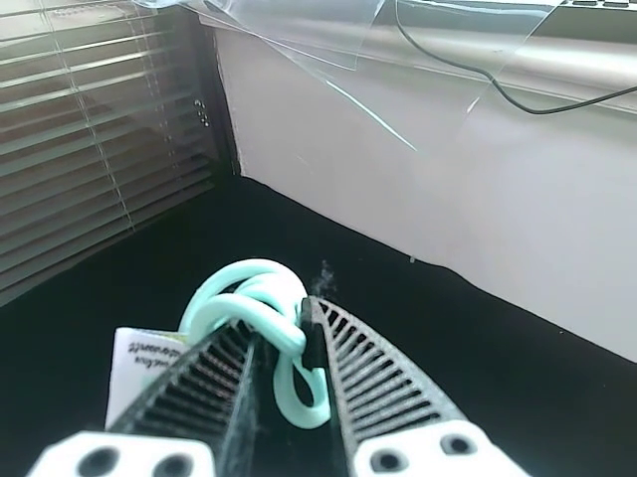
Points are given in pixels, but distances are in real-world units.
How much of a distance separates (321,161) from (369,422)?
1.647 feet

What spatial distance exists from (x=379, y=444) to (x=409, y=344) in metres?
0.379

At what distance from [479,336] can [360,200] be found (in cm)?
21.3

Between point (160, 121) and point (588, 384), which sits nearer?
point (588, 384)

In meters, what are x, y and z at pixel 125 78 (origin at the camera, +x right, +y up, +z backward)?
(-0.257, 0.203, -0.569)

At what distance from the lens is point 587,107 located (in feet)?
1.059

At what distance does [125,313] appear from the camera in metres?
0.512

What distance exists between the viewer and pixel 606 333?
420 millimetres

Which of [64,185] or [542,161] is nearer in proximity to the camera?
[542,161]

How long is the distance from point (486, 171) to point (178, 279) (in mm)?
373

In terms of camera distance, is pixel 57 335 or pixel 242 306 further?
pixel 57 335

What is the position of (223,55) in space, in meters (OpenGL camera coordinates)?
(-0.141, 0.244, -0.596)

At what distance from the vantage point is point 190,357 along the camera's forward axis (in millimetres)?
103

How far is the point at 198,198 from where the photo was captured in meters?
0.696

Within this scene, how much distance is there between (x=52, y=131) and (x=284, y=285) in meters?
0.517

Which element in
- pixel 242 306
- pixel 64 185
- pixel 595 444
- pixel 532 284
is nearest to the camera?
pixel 242 306

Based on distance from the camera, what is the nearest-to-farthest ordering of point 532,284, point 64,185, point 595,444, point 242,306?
point 242,306, point 595,444, point 532,284, point 64,185

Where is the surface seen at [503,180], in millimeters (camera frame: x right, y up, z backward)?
(156, 53, -406)

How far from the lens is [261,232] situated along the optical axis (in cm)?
60.9

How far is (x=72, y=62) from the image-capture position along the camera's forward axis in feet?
1.699

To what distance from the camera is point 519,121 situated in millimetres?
365

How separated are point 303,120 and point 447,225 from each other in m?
0.218

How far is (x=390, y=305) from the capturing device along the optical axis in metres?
0.483
